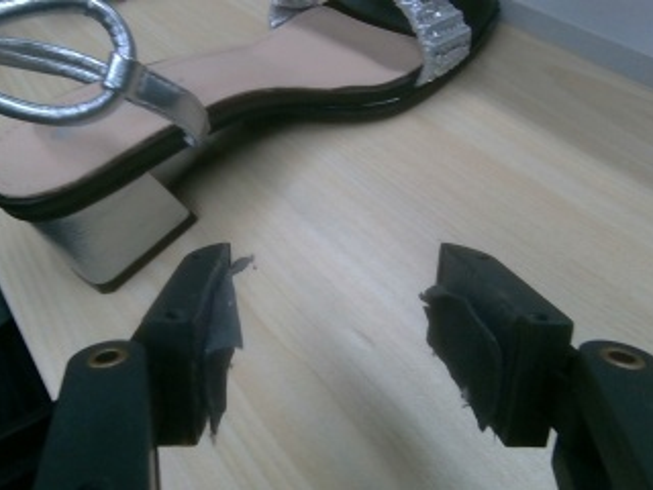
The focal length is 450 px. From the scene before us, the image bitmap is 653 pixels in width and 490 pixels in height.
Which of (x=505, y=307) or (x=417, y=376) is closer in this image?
(x=505, y=307)

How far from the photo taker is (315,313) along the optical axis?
0.17m

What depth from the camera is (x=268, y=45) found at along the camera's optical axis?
0.777ft

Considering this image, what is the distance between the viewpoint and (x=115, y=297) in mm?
176

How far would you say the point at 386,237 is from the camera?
18.1 centimetres

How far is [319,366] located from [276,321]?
0.076ft

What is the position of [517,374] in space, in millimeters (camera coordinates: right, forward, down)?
(31, 74, 21)

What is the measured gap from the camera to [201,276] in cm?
8.5

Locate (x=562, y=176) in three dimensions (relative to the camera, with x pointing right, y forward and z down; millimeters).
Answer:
(98, 193, -29)

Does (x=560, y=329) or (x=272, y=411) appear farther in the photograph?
(x=272, y=411)

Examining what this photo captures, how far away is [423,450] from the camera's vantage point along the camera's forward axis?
0.14 metres

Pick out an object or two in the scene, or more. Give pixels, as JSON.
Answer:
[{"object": "upright sandal", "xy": [198, 113]}]

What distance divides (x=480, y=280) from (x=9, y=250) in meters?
0.20

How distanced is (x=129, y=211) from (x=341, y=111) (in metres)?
0.11

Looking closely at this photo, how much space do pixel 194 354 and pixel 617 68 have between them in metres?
0.25

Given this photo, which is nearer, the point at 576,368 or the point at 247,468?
the point at 576,368

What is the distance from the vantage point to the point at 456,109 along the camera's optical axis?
8.56 inches

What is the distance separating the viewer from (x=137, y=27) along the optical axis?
0.28 metres
